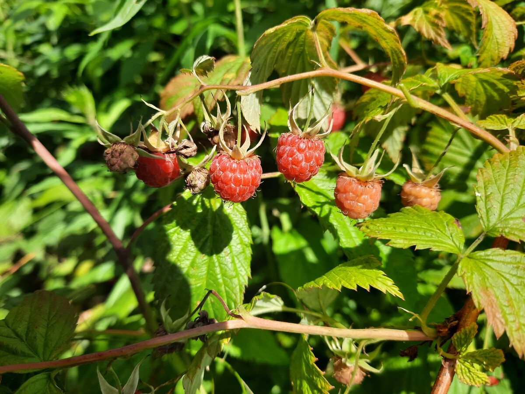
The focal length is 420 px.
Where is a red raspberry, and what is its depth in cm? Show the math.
Location: (235, 176)
Endpoints: (209, 173), (260, 179)
Apparent size = √((260 - 209)² + (179 - 173)²) = 51 px
Actual size ≈ 1.6 cm
Depth = focal length · actual size / apparent size = 420 · 1.6 / 51 = 13.2 cm
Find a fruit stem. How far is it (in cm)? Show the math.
Location: (442, 153)
Endpoints: (425, 180), (458, 127)
Apparent size = √((458 - 425)² + (180 - 127)²) = 62 px
Actual size ≈ 2.1 cm
Depth = focal length · actual size / apparent size = 420 · 2.1 / 62 = 14.2 cm
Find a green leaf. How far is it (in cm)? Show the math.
Location: (202, 254)
Endpoints: (191, 308), (212, 190)
Apparent size = √((212 - 191)² + (308 - 190)²) = 120 px
Actual size ≈ 4.6 cm
Depth = focal length · actual size / apparent size = 420 · 4.6 / 120 = 16.1 cm
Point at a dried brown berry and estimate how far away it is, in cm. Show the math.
Location: (120, 157)
Endpoints: (104, 158), (138, 155)
Apparent size = √((138 - 104)² + (158 - 155)²) = 34 px
Actual size ≈ 1.1 cm
Depth = focal length · actual size / apparent size = 420 · 1.1 / 34 = 13.6 cm
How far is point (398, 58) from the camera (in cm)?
13.7
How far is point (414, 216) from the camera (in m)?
0.13
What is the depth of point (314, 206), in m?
0.16
